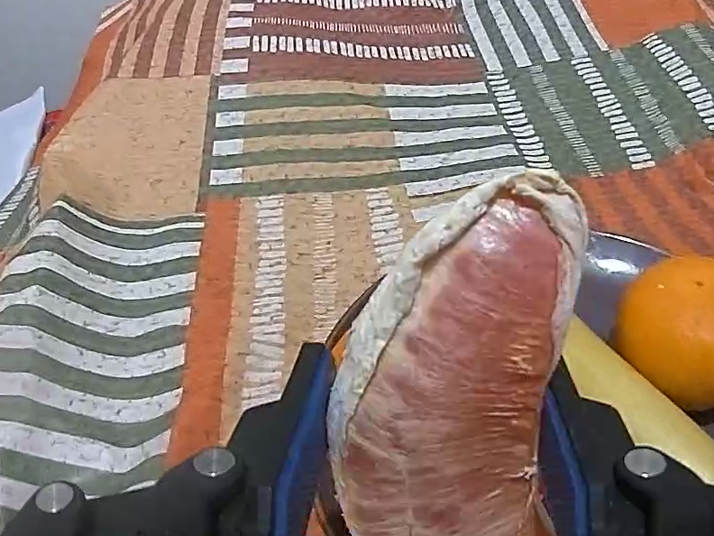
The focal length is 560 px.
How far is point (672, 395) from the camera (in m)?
0.177
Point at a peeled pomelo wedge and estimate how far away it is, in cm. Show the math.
Location: (433, 418)
Edges: (337, 376), (542, 393)
Size in the image = √((542 − 337)² + (393 − 376)²) = 206 px
Physical size ≈ 3.8 cm
Distance from the camera = focal length × physical size / size in the image = 560 × 3.8 / 206 = 10.3 cm
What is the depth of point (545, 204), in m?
0.093
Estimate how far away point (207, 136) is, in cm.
33.7
